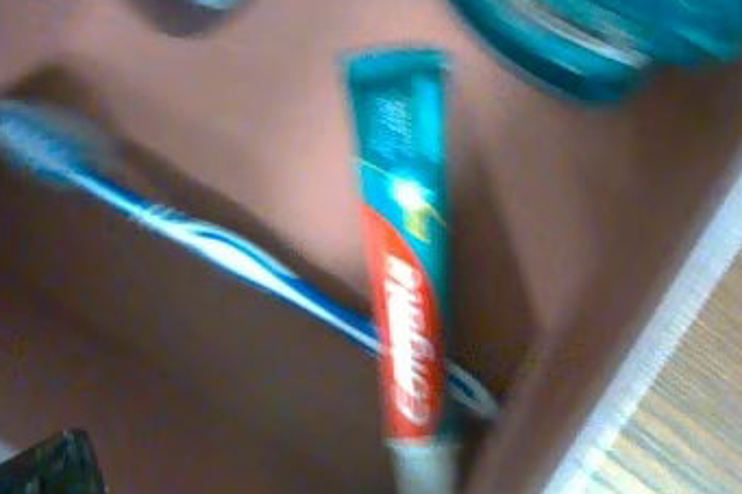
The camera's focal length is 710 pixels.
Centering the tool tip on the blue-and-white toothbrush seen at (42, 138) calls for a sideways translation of 126 millimetres left.
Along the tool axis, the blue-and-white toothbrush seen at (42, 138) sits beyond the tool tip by 138 millimetres.
